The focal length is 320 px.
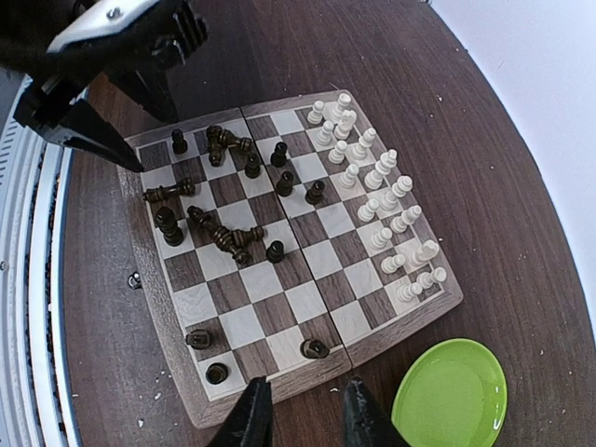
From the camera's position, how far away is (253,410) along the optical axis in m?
0.071

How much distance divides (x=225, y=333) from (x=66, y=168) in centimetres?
26.1

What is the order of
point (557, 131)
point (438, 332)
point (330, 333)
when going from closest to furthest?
point (330, 333), point (438, 332), point (557, 131)

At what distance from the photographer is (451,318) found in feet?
1.020

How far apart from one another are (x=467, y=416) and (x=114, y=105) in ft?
1.805

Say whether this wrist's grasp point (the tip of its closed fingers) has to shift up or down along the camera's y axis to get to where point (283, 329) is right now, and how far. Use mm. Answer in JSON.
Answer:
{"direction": "down", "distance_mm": 35}

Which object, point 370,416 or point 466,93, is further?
point 466,93

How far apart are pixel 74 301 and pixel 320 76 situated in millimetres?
408

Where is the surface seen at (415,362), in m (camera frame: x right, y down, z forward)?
(0.107, 0.134, 0.266)

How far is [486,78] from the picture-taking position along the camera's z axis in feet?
1.742

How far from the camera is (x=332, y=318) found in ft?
0.863

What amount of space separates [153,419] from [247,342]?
0.117 metres

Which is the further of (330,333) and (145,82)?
(330,333)

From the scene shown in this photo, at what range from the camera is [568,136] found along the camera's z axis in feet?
1.316

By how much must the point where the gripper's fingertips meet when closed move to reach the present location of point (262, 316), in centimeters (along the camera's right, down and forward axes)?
(-3.5, 2.4, 16.1)

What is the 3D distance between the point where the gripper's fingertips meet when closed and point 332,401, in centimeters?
20.1

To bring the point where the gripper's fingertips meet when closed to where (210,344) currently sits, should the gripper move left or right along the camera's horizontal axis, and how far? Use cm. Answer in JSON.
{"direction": "left", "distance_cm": 7.6}

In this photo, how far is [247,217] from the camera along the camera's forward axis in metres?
0.284

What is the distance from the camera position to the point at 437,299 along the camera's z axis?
29.0cm

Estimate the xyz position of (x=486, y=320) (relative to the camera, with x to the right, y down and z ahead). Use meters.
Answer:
(0.217, 0.118, 0.318)

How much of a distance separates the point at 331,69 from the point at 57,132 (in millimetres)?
373

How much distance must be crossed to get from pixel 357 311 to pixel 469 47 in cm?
65.4

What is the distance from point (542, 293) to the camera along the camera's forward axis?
1.153 feet

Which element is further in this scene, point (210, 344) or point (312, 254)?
point (312, 254)

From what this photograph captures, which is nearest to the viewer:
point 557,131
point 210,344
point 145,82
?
point 145,82

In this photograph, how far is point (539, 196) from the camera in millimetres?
426

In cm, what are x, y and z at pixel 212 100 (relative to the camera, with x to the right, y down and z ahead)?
(-11.1, -14.9, 36.1)
